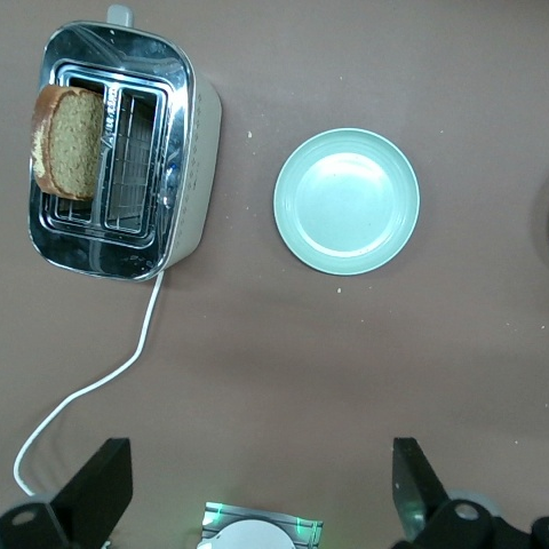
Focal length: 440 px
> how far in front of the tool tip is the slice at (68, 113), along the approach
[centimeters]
~26.0 centimeters.
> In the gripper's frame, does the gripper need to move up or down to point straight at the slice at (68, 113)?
Up.
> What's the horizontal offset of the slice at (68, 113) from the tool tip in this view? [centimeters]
Left: 19.7 centimeters.
